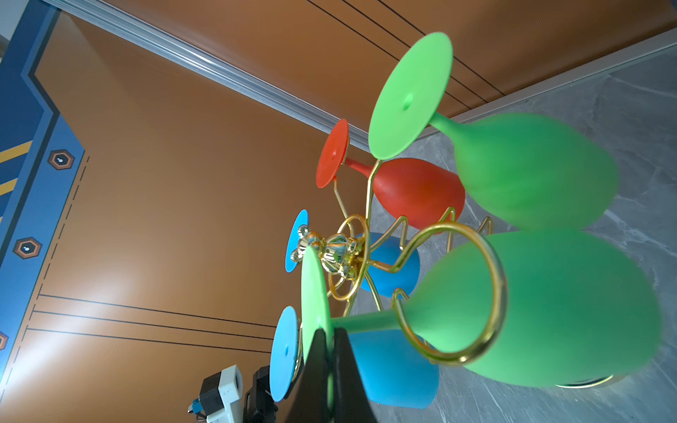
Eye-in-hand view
The distance from the camera to pixel <281, 256> is 735 mm.
Given pixel <235, 157> and pixel <574, 22>, the farther one from the lens is pixel <235, 157>.
Looking through the camera, pixel <251, 356> is about 708 mm away.
In camera coordinates, pixel <236, 353> has a depth of 693 mm.
Seen from the camera, pixel <197, 296> lies at a depth of 656 mm.
The estimated depth of pixel <235, 142> from the camera is 687 mm.
